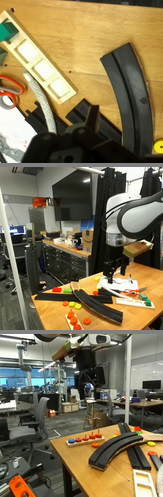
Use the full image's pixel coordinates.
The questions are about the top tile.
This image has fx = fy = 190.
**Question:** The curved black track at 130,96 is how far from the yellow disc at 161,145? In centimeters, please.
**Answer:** Roughly 15.8 cm in a straight line.

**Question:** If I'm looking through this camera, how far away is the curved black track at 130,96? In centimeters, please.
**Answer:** Around 38.1 cm.

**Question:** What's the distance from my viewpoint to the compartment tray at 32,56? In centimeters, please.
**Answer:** It's 44.8 cm away.

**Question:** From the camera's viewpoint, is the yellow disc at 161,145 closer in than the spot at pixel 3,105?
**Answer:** yes

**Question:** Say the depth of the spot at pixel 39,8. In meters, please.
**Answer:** Roughly 0.413 m from the viewpoint.

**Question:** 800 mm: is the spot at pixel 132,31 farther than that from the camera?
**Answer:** no

